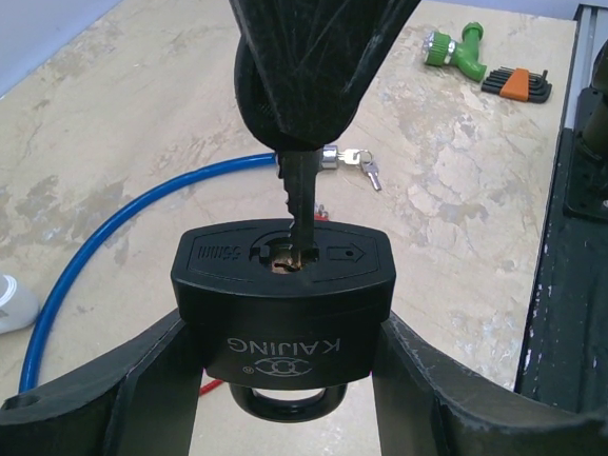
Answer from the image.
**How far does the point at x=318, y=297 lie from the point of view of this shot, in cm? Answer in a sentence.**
The point at x=318, y=297 is at a depth of 10.6 cm.

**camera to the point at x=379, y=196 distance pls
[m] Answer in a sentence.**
In camera coordinates, the point at x=379, y=196 has a depth of 0.467 m.

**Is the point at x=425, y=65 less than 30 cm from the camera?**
nope

